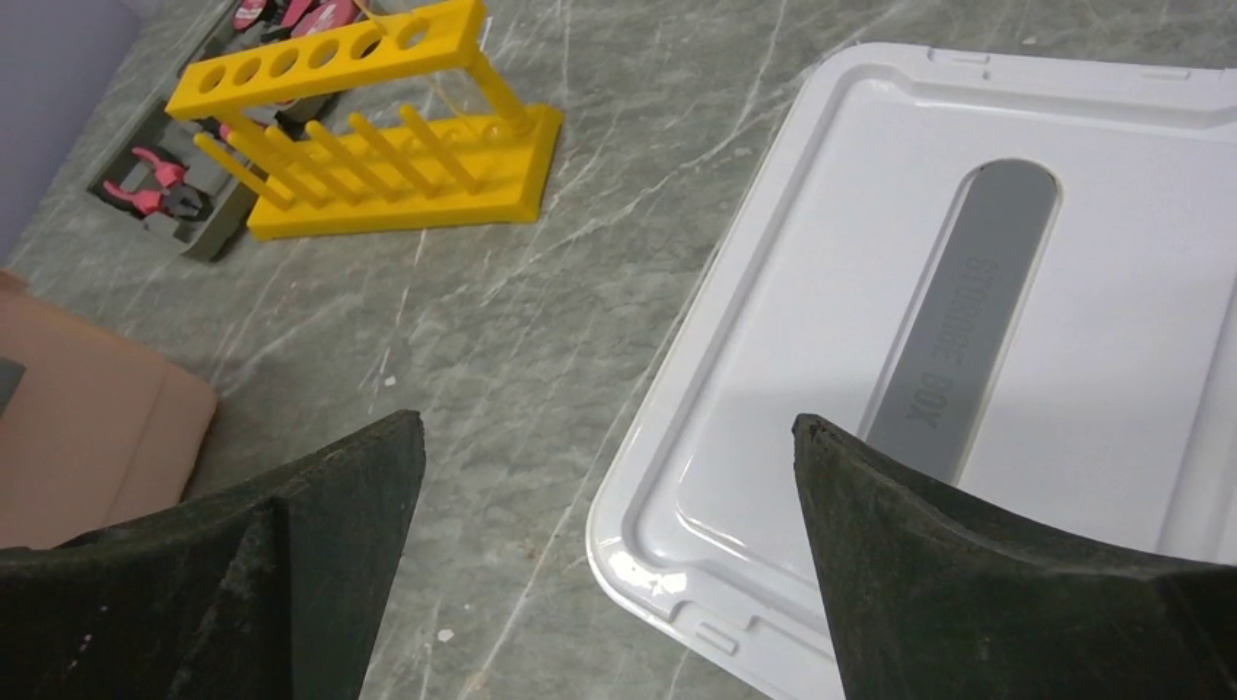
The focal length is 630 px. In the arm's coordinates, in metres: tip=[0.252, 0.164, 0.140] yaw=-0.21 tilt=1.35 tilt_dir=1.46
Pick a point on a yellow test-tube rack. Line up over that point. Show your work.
Yellow test-tube rack: at (452, 171)
Going straight down, the gripper lands at: (732, 519)
Gap right in the picture ~ -0.144 m
Gap up in the picture ~ 0.202 m
Picture right, in the arm's axes = (cos(yaw), sin(yaw)) = (cos(-0.21), sin(-0.21)) = (0.978, -0.208)
Picture up, in the arm's axes = (-sin(yaw), cos(yaw)) = (0.208, 0.978)
Move = gap right * picture right + gap up * picture up = -0.144 * (0.978, -0.208) + 0.202 * (0.208, 0.978) = (-0.099, 0.228) m
Target = tip + move = (0.252, 0.164) + (-0.099, 0.228) = (0.153, 0.392) m
Length of the move = sqrt((-0.099)**2 + 0.228**2) = 0.249 m
Lined up already (within 0.02 m)? 0.249 >= 0.02, so no
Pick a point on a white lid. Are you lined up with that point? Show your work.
White lid: at (1102, 452)
Going straight down, the gripper lands at: (732, 519)
Gap right in the picture ~ 0.126 m
Gap up in the picture ~ 0.012 m
Picture right, in the arm's axes = (cos(yaw), sin(yaw)) = (cos(-0.21), sin(-0.21)) = (0.978, -0.208)
Picture up, in the arm's axes = (-sin(yaw), cos(yaw)) = (0.208, 0.978)
Move = gap right * picture right + gap up * picture up = 0.126 * (0.978, -0.208) + 0.012 * (0.208, 0.978) = (0.126, -0.014) m
Target = tip + move = (0.252, 0.164) + (0.126, -0.014) = (0.378, 0.150) m
Length of the move = sqrt(0.126**2 + (-0.014)**2) = 0.127 m
Lined up (within 0.02 m)? 0.127 >= 0.02, so no
